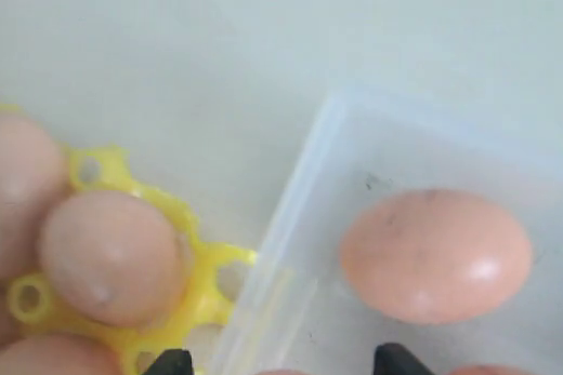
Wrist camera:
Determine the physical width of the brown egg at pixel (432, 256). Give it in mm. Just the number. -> 60
